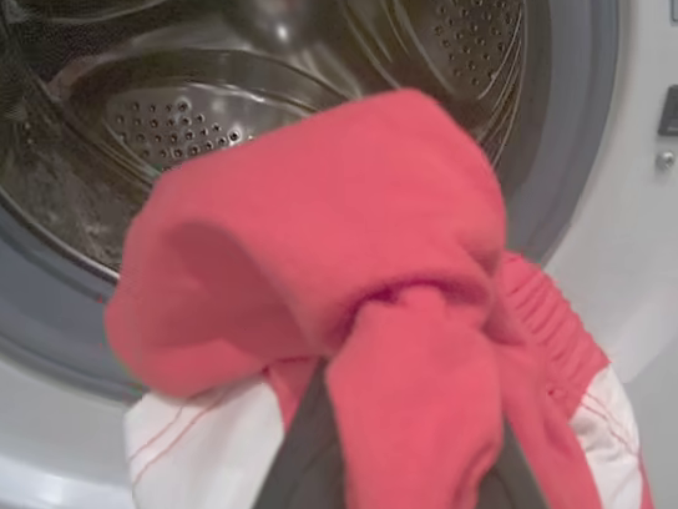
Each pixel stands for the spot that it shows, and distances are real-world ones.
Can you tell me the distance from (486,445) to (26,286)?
1.010 ft

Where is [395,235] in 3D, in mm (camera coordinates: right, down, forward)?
(9, -3, 92)

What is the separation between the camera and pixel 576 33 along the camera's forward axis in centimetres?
23.5

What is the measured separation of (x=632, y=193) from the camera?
0.273 metres

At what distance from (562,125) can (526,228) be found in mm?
53

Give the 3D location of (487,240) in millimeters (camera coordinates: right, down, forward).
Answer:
(23, -2, 95)

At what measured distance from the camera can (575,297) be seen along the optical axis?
0.307 metres

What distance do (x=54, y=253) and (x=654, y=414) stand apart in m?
0.348

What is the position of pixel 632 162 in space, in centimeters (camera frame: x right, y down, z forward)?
(13.2, -4.2, 26.4)

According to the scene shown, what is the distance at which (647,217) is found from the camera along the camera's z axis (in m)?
0.278

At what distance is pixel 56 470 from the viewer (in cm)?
36.6

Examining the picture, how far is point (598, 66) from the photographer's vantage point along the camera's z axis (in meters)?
0.243

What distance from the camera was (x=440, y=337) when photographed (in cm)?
8.3

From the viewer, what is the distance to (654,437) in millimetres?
332

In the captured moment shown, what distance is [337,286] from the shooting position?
8.9 cm
